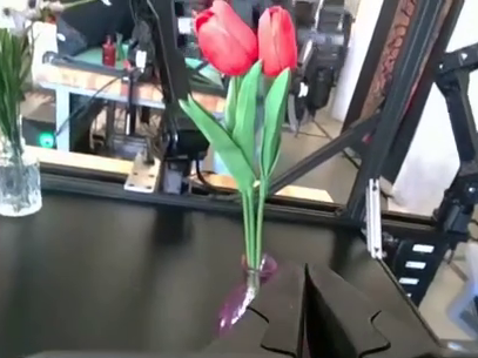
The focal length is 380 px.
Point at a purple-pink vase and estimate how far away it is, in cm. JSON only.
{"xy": [251, 277], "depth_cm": 38.4}
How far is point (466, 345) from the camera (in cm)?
105.6
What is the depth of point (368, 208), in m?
0.732
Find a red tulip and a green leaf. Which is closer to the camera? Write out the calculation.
Red tulip: pixel (228, 42), depth ≈ 25.7 cm
Green leaf: pixel (226, 146), depth ≈ 30.3 cm
Depths: 25.7 < 30.3
Closer: red tulip
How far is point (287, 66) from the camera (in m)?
0.269
